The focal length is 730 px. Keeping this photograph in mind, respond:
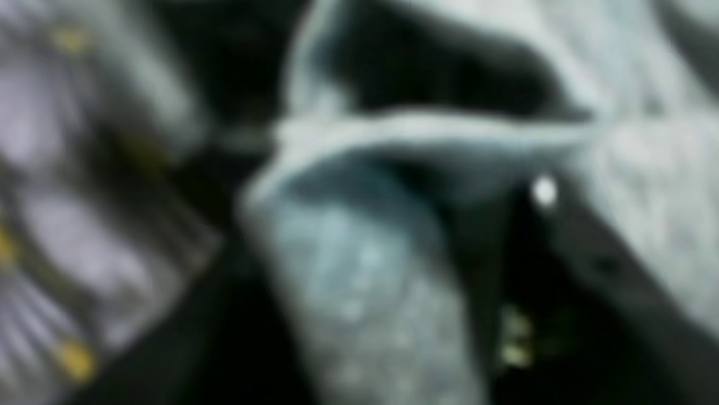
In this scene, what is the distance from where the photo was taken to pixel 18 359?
13.1 cm

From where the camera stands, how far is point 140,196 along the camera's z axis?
5.02 inches

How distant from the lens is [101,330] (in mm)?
129

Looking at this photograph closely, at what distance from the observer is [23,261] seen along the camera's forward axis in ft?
0.43

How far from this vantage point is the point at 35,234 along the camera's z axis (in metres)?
0.13

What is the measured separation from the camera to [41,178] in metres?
0.13

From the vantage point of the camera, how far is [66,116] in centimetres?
13.1
